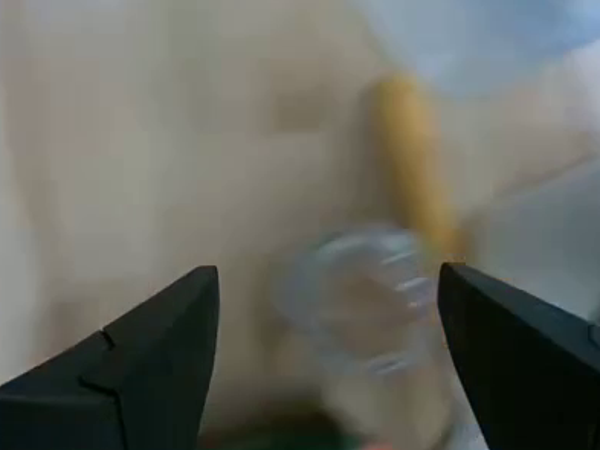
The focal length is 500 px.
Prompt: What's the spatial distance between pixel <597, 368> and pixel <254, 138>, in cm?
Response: 13.6 cm

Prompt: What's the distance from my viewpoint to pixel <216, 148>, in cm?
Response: 17.7 cm

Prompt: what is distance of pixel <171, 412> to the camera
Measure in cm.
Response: 7.7 cm

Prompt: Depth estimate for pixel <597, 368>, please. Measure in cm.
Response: 6.6 cm

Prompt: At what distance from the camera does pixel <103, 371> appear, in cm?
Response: 6.4 cm

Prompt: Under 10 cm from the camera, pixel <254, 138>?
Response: No

